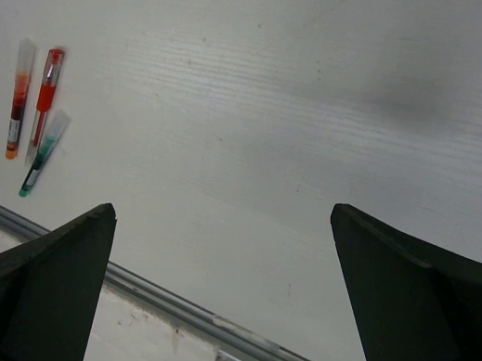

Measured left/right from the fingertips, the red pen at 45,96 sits 6 inches left.
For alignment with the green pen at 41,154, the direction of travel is left.
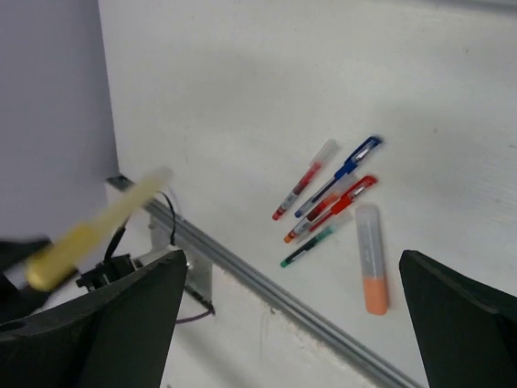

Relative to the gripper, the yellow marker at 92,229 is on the left.
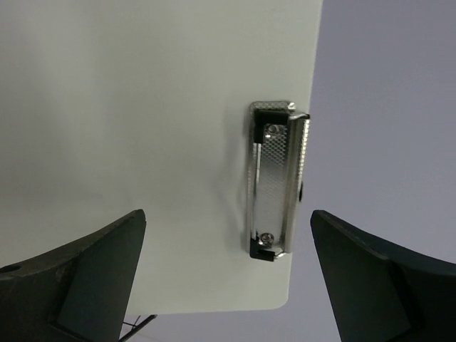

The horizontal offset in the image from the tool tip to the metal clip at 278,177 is 1 inch right.
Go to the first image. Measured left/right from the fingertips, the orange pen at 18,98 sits 8 inches left.
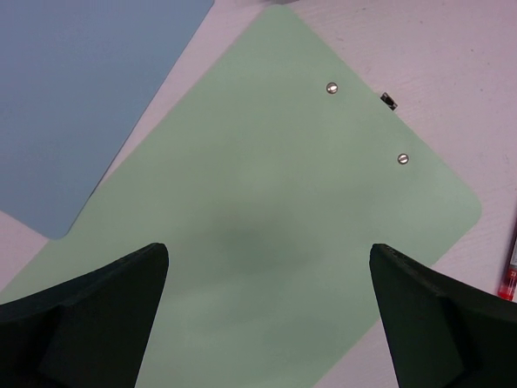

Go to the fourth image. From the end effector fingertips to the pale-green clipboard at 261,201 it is 4 inches.
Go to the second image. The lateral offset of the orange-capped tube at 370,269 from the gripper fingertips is 3 inches right.
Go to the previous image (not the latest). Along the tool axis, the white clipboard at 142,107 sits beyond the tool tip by 1 inch.
